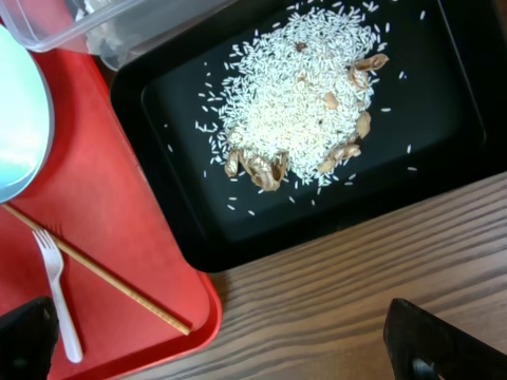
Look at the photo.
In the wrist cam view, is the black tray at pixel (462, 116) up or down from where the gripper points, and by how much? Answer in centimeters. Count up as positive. 1.3
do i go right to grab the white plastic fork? no
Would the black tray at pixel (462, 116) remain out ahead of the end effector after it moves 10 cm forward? yes
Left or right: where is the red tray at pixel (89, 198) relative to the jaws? left
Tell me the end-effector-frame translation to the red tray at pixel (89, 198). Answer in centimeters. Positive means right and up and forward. (-13.4, -8.1, 23.7)
